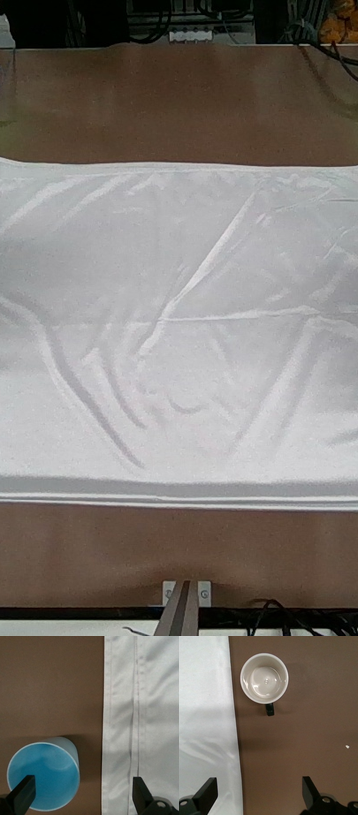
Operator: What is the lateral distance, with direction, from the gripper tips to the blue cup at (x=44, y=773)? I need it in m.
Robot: left: 0.064 metres
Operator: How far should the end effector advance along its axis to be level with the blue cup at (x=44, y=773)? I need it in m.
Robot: about 0.075 metres
